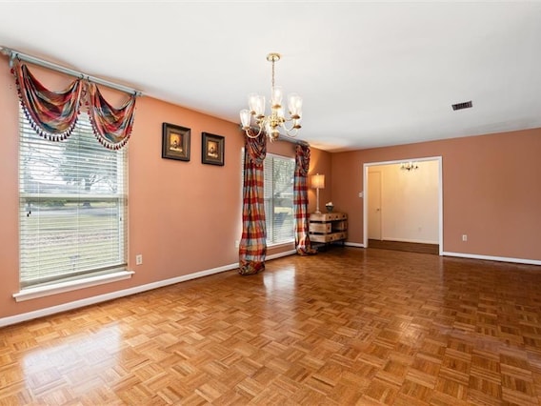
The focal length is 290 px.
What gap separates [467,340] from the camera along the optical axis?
234cm

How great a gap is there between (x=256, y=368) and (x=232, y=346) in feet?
1.11

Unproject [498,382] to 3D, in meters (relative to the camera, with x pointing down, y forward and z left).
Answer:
(1.08, 1.81, -1.37)

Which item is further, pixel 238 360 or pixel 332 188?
pixel 332 188

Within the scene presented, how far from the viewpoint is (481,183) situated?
5.55m

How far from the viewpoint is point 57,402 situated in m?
1.52

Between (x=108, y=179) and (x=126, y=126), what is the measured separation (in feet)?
2.05

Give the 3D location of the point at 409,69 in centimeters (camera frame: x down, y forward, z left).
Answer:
(-129, 285, -133)

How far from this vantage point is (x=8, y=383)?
5.45ft

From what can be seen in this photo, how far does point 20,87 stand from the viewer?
2.38 meters

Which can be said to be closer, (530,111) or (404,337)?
(404,337)

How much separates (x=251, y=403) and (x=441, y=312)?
7.34 ft

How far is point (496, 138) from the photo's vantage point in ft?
17.8

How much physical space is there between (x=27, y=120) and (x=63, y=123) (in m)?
0.29

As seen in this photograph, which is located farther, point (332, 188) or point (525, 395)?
point (332, 188)

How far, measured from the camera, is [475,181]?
5.61m

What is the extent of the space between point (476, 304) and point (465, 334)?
0.93 metres

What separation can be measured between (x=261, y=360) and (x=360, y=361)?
67cm

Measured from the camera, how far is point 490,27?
2192mm

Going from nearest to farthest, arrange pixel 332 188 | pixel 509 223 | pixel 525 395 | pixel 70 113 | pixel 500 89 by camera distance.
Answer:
pixel 525 395 → pixel 70 113 → pixel 500 89 → pixel 509 223 → pixel 332 188

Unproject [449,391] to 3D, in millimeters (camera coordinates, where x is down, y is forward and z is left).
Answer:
(1078, 1710, -1019)

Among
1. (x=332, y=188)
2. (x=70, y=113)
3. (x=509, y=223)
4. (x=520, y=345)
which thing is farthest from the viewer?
(x=332, y=188)

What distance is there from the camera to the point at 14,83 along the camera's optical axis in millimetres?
2436
